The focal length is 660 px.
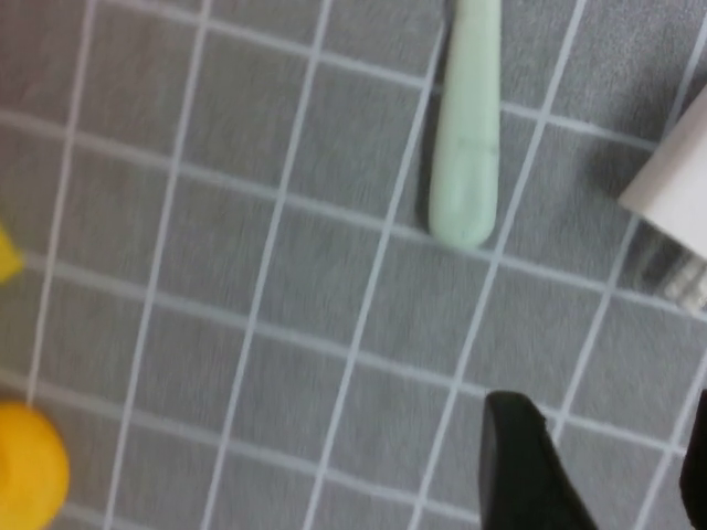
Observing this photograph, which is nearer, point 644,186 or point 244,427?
point 644,186

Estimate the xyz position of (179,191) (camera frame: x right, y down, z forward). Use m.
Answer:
(-0.064, -0.031, 0.251)

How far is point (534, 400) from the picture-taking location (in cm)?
24.8

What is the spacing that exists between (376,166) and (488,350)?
0.08 m

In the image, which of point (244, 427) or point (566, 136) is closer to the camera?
point (566, 136)

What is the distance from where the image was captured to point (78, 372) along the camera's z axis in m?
0.27

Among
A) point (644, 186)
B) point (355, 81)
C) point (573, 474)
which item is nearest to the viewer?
point (644, 186)

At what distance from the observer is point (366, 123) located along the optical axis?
23.5cm

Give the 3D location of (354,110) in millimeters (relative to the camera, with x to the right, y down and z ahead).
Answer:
(2, -57, 235)

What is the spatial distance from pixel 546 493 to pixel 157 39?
0.708 feet

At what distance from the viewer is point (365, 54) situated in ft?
0.75

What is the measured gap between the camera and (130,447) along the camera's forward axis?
27.9 cm

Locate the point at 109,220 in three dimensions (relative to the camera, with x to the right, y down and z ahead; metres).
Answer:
(-0.092, -0.021, 0.258)

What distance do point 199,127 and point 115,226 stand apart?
0.05 metres

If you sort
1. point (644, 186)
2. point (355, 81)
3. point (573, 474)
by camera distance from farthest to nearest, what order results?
point (573, 474)
point (355, 81)
point (644, 186)

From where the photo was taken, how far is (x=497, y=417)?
3.89 inches

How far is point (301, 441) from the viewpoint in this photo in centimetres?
26.8

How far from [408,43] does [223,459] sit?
0.580 ft

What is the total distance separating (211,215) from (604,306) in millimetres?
147

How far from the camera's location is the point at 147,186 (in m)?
0.25

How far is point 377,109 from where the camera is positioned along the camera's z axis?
0.764 feet

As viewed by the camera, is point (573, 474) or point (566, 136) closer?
point (566, 136)

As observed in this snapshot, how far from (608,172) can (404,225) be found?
0.07m
